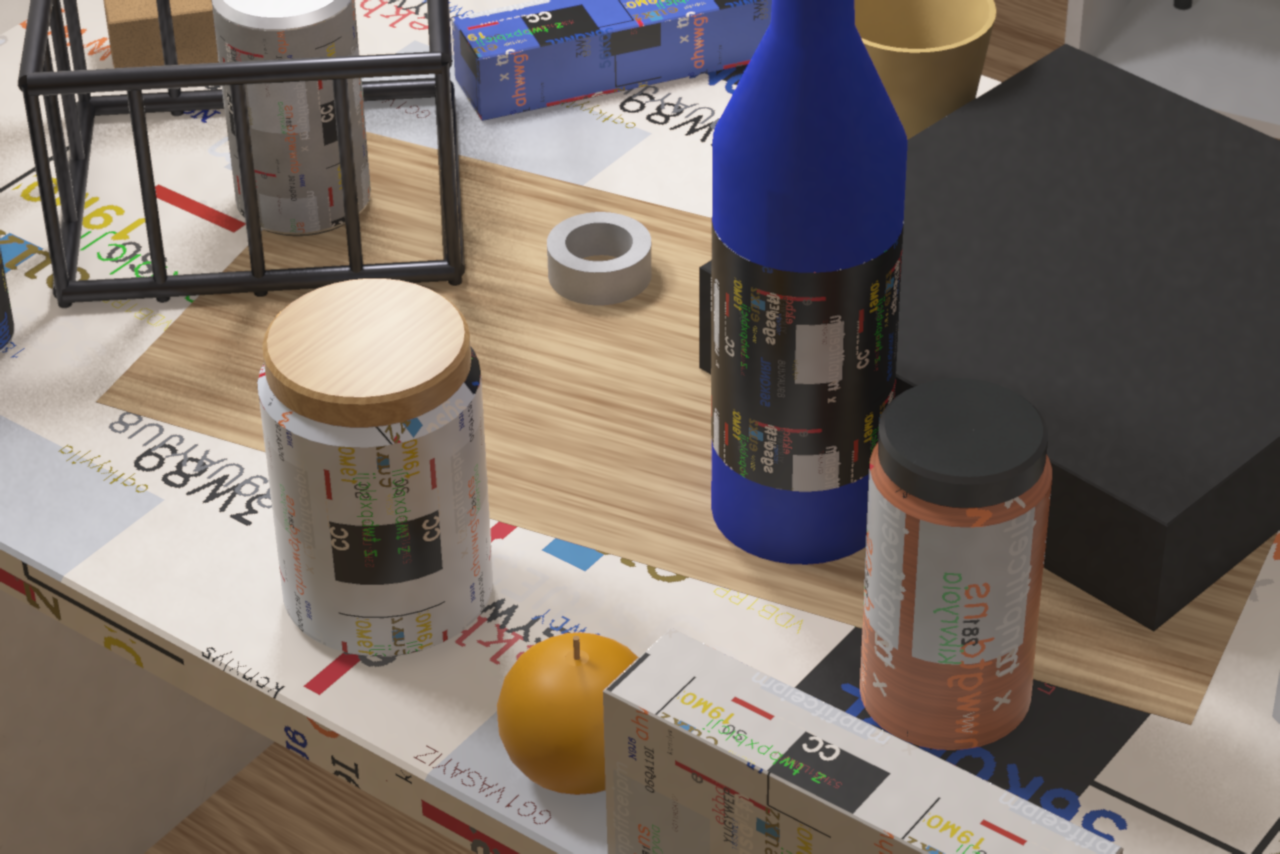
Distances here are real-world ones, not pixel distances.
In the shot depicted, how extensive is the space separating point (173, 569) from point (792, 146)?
0.327 meters

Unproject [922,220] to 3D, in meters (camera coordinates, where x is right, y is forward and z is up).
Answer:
(0.127, 1.337, 0.093)

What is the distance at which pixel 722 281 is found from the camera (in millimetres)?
1177

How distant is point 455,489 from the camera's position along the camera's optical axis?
116.0 centimetres

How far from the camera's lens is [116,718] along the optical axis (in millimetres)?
1901

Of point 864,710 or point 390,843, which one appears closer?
point 864,710

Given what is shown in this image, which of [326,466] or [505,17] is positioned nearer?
[326,466]

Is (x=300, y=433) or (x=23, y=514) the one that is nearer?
(x=300, y=433)

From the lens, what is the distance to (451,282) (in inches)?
55.13

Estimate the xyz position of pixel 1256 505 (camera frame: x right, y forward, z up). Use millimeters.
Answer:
(254, 1225, -32)

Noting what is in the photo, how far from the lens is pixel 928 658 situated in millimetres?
1120

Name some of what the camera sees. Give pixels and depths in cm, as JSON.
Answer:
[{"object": "box", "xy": [596, 48], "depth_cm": 151.1}]

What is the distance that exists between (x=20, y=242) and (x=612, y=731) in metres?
0.505

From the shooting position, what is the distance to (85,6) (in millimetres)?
1608

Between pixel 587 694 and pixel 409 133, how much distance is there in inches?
18.90

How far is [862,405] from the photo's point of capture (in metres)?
1.199

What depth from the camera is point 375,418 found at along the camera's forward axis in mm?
1123

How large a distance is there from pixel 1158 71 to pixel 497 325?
114.9 centimetres
